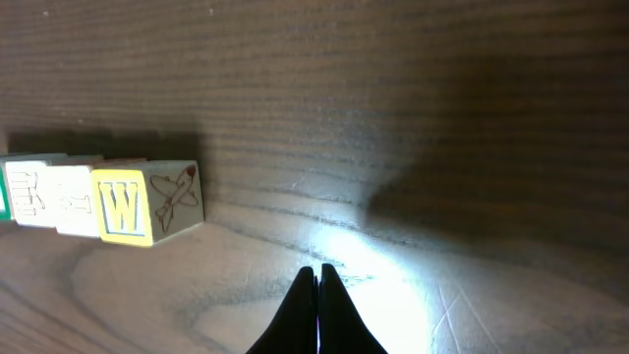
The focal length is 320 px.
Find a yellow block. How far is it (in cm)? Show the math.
Position in the image: (121, 200)
Opposite edges: (117, 171), (127, 244)
Size in the image = √((127 − 117)² + (244 − 171)²) = 74 px
True size ≈ 2.9 cm
Distance from the camera = focal length × true size / size in the image = 320 × 2.9 / 74 = 12.5 cm
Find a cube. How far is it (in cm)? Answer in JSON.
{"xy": [147, 192], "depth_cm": 11.8}
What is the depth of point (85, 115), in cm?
16.5
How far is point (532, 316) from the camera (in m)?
0.103
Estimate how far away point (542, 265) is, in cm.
10.0
